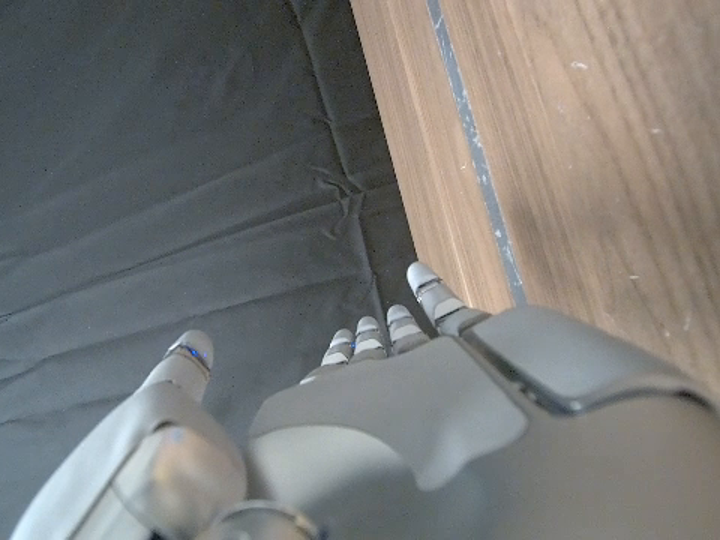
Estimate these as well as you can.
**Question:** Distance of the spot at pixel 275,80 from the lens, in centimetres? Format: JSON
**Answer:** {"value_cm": 54.5}

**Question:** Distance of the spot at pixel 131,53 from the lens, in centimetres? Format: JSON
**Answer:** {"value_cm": 56.0}

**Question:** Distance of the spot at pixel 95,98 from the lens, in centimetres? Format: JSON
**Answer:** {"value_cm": 54.9}

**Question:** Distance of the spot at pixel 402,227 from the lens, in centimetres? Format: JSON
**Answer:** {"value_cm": 50.9}

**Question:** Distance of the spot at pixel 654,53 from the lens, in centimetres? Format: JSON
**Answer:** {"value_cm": 12.6}

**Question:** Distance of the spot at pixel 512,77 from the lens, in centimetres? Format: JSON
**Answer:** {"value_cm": 19.9}

